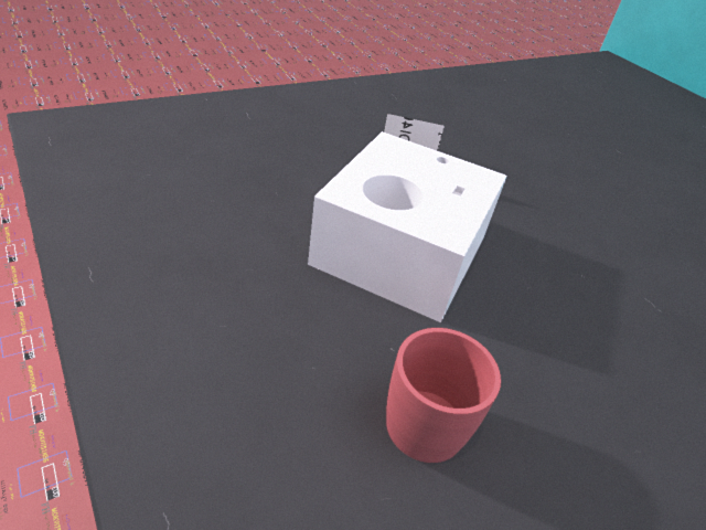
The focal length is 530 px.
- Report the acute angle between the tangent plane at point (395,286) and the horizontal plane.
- 90 degrees.
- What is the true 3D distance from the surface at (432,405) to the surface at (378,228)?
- 111 mm.
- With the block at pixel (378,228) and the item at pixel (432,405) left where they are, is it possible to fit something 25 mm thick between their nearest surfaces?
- Yes.
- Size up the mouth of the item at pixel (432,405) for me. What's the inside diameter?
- 40 mm.
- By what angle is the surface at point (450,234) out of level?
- 0 degrees.
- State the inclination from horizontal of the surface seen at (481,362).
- 89 degrees.
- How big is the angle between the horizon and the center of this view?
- 41 degrees.
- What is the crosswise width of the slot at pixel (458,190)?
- 6 mm.
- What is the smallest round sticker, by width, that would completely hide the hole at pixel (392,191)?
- 36 mm.
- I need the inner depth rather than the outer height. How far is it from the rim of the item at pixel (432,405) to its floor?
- 43 mm.
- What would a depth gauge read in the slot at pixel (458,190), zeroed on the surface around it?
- 5 mm.
